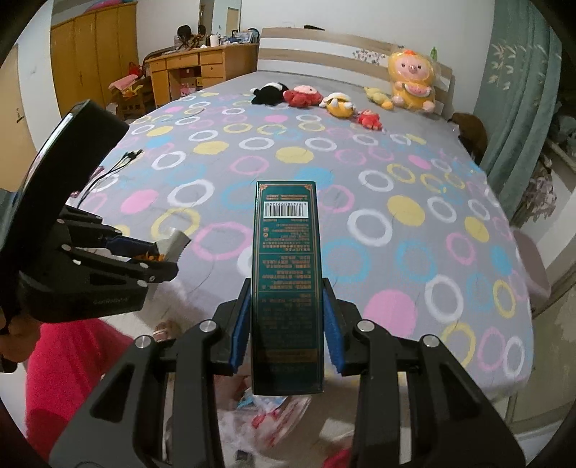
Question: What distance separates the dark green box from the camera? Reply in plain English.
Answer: The dark green box sits about 0.107 metres away.

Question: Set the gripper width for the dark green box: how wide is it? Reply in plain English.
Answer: 0.034 metres

